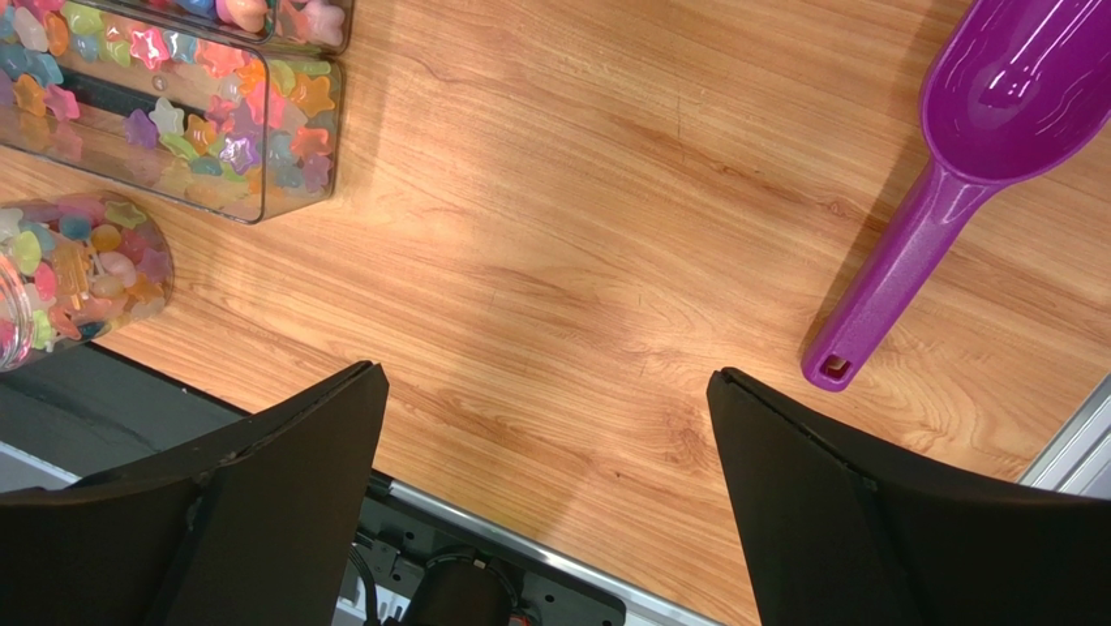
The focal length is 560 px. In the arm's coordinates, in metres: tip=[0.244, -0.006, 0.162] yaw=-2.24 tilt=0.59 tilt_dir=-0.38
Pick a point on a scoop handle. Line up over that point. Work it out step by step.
Scoop handle: pixel (943, 201)
Going straight down, the gripper lands at: (606, 252)
Offset right in the image ≈ 0.135 m
Offset up in the image ≈ 0.034 m
Image right, in the arm's axes = (cos(yaw), sin(yaw)) = (cos(-2.24), sin(-2.24)) = (-0.620, -0.784)
Image up, in the arm's axes = (-sin(yaw), cos(yaw)) = (0.784, -0.620)
Move = offset right × image right + offset up × image up = 0.135 × (-0.620, -0.784) + 0.034 × (0.784, -0.620) = (-0.057, -0.127) m
New position = tip + move = (0.244, -0.006) + (-0.057, -0.127) = (0.187, -0.133) m
Length of the move = √((-0.057)² + (-0.127)²) = 0.139 m
Lined up to begin with (within 0.02 m)? 0.139 ≥ 0.02, so no
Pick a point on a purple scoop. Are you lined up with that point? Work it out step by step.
Purple scoop: pixel (1016, 90)
Going straight down, the gripper lands at: (606, 252)
Offset right in the image ≈ 0.163 m
Offset up in the image ≈ 0.075 m
Image right, in the arm's axes = (cos(yaw), sin(yaw)) = (cos(-2.24), sin(-2.24)) = (-0.620, -0.784)
Image up, in the arm's axes = (-sin(yaw), cos(yaw)) = (0.784, -0.620)
Move = offset right × image right + offset up × image up = 0.163 × (-0.620, -0.784) + 0.075 × (0.784, -0.620) = (-0.042, -0.174) m
New position = tip + move = (0.244, -0.006) + (-0.042, -0.174) = (0.202, -0.180) m
Length of the move = √((-0.042)² + (-0.174)²) = 0.179 m
Lined up (within 0.02 m)? 0.179 ≥ 0.02, so no
